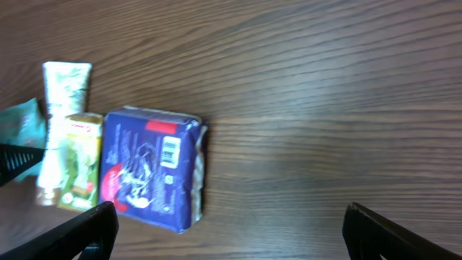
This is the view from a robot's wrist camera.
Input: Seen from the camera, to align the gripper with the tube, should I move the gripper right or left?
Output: Left.
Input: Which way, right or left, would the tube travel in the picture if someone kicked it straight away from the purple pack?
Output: Left.
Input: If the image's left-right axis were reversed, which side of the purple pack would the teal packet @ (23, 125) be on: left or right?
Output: Right.
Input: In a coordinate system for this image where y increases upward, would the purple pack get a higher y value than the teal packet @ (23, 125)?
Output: No.
